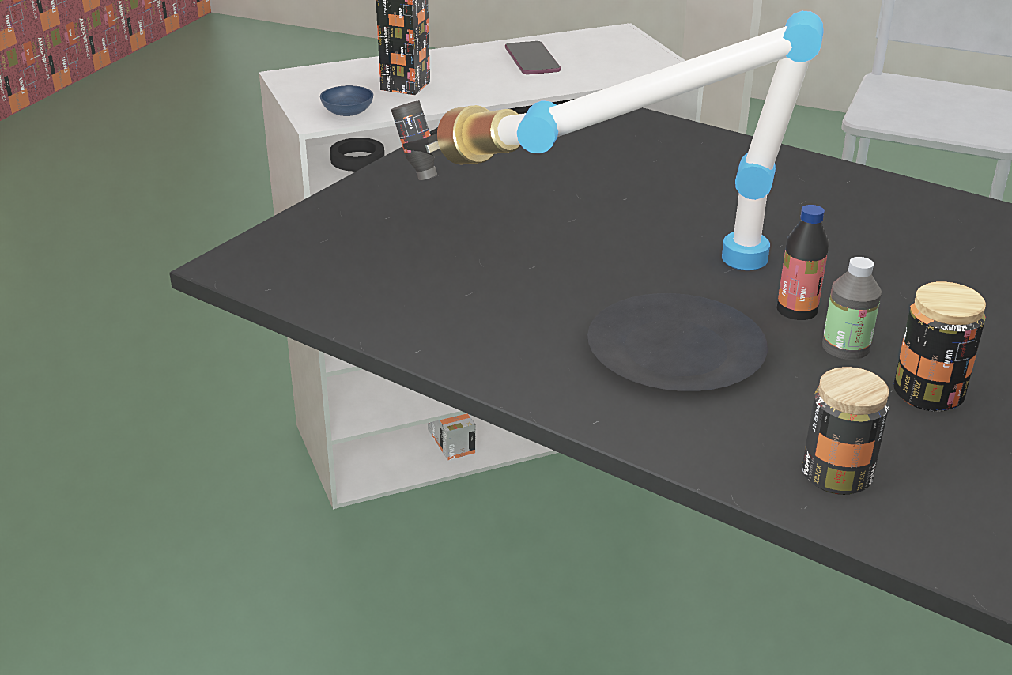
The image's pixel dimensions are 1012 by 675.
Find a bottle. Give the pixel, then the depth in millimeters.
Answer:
(852, 311), 1600 millimeters

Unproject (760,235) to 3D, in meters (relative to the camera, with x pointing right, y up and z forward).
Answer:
(0.377, 0.150, 1.828)

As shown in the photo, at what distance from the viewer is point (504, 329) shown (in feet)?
5.56

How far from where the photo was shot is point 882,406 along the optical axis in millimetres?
1350

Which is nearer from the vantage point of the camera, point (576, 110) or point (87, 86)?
point (576, 110)

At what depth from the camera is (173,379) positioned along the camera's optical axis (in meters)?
2.99

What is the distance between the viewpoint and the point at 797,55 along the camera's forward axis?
164.8 centimetres

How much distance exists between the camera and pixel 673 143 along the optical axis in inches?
87.27

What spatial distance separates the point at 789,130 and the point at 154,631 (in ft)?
9.34

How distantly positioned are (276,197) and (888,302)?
4.126 ft

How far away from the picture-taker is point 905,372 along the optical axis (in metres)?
1.54

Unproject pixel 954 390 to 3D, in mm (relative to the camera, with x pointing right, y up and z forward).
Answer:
(552, -66, 1521)

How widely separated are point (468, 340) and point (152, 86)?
129.55 inches

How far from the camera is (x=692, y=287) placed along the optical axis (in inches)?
70.61

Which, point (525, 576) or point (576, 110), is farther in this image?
point (525, 576)

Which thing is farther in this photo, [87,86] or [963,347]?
[87,86]

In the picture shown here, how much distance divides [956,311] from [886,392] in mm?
189

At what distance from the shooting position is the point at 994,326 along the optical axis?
5.614ft
